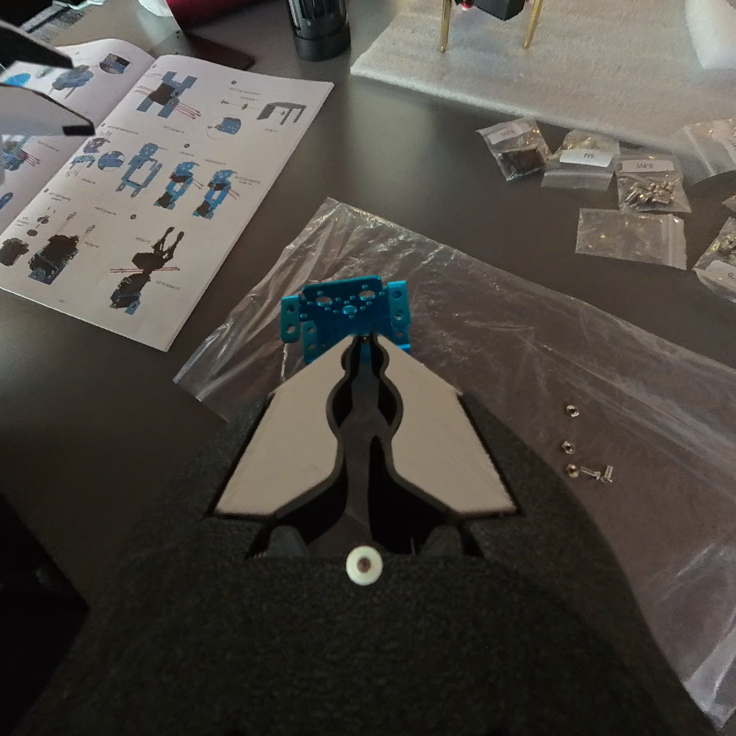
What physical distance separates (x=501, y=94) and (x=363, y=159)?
12.5 cm

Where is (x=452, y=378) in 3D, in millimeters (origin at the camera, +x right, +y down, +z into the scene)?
(49, 6, 180)

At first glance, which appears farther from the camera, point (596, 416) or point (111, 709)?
point (596, 416)

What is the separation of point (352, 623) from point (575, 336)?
7.49 inches

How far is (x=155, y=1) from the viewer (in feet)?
1.13

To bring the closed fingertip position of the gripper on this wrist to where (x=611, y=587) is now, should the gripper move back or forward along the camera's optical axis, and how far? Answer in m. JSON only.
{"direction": "back", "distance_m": 0.100}

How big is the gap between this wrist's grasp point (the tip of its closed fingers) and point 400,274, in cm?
7.8

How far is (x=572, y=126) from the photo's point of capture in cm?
23.3

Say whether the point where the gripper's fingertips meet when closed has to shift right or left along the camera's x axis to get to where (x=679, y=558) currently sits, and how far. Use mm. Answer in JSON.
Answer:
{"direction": "right", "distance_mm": 141}

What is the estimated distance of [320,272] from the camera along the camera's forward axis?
0.712 feet

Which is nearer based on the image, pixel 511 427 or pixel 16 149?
pixel 511 427

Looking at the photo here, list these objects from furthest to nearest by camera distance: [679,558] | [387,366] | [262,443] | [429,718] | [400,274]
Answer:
[400,274] → [679,558] → [387,366] → [262,443] → [429,718]

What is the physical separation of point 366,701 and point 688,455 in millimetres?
195

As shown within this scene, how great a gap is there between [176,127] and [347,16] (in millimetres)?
218

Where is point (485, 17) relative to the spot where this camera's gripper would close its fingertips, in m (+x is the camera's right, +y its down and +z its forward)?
(0.110, -0.312, 0.136)

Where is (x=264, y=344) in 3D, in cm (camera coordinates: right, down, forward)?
(-6.8, -1.5, 20.3)

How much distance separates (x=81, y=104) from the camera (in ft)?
1.00

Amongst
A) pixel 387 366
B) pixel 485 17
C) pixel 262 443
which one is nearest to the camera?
pixel 262 443

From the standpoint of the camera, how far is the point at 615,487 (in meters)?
0.15

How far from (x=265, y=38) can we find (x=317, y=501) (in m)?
0.47

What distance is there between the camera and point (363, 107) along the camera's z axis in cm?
27.2

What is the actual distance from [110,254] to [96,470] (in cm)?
16.9

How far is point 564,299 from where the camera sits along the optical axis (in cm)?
18.8

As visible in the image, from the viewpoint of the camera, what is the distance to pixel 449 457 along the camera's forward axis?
75 millimetres

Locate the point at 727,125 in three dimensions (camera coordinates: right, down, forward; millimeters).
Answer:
(241, -163, 207)

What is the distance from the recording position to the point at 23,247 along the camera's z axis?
10.02 inches

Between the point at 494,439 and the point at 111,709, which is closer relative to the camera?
the point at 111,709
